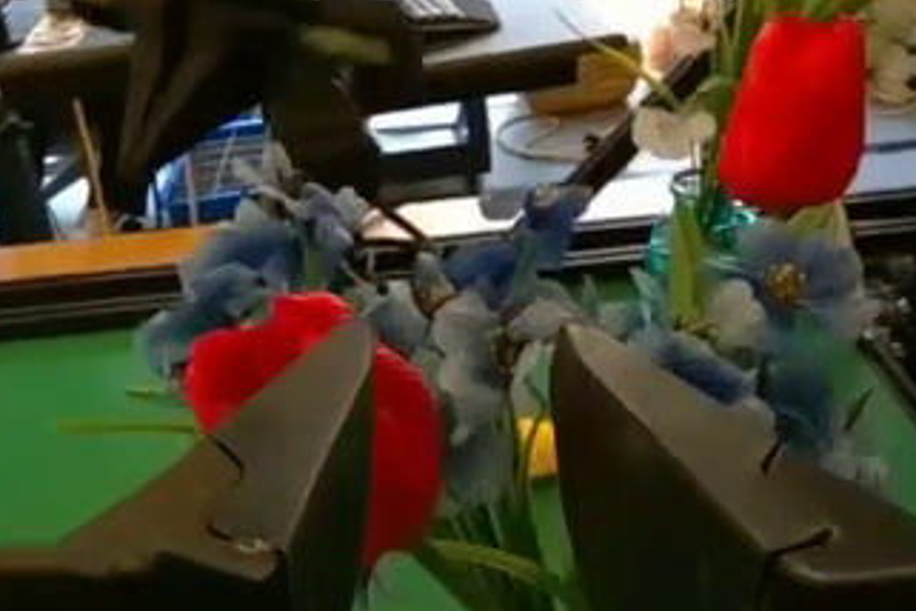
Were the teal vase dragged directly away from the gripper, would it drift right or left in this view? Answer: Right
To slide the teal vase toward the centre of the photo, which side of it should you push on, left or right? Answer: Right
